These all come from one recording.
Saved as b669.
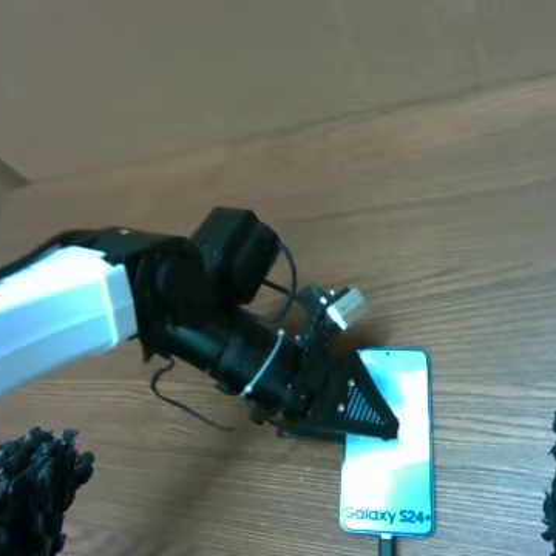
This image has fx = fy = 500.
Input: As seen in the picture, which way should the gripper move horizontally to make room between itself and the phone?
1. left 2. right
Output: 1.
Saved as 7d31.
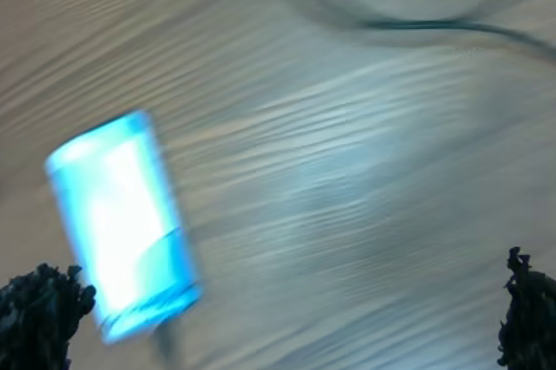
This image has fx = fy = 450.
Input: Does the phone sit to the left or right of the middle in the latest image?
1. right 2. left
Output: 2.
